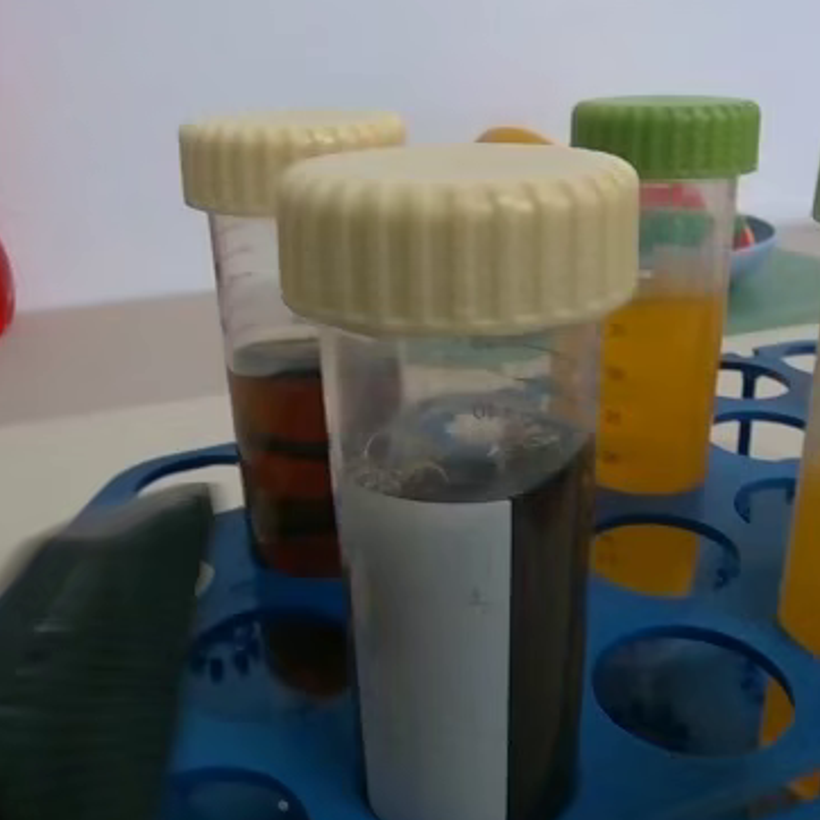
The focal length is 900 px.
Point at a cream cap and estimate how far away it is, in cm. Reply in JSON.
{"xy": [417, 238], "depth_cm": 8.0}
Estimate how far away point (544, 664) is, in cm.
10.1
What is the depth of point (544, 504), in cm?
9.4
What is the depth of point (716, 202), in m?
0.167
